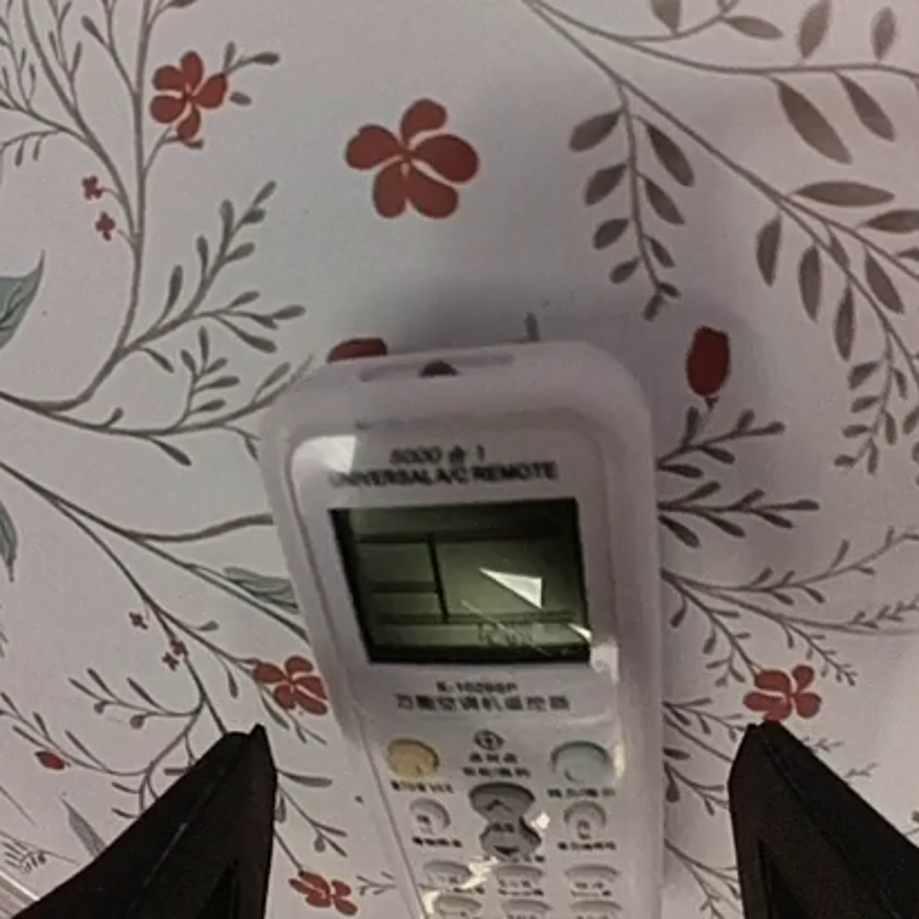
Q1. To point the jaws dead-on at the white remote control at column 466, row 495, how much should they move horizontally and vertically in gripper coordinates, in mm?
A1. Left 4 millimetres, up 37 millimetres.

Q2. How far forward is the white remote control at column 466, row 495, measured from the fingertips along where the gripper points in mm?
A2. About 13 millimetres.

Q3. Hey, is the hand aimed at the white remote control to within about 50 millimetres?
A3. Yes.

